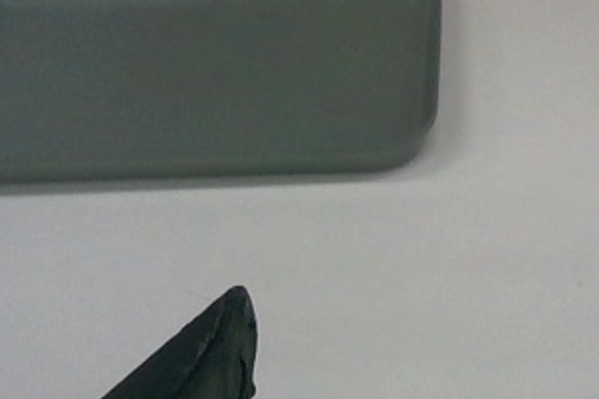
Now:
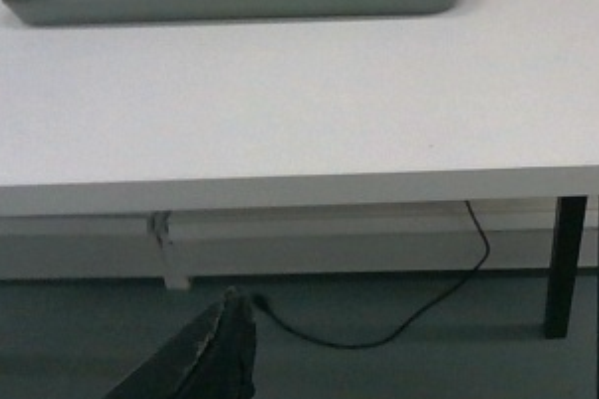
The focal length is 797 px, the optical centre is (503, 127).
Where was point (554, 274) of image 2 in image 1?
hidden
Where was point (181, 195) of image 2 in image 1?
out of view
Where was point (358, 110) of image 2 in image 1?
out of view
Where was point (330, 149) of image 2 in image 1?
out of view
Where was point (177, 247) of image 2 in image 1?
hidden
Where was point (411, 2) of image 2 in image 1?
[352, 156]
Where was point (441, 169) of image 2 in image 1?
out of view
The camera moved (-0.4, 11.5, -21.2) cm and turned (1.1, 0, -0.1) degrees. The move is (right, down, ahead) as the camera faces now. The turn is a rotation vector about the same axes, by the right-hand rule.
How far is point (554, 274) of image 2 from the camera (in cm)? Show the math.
In image 1: hidden, so can't triangulate
Estimated depth ≈ 119.3 cm
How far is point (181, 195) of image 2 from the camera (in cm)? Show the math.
In image 1: out of view, so can't triangulate
Estimated depth ≈ 41.7 cm
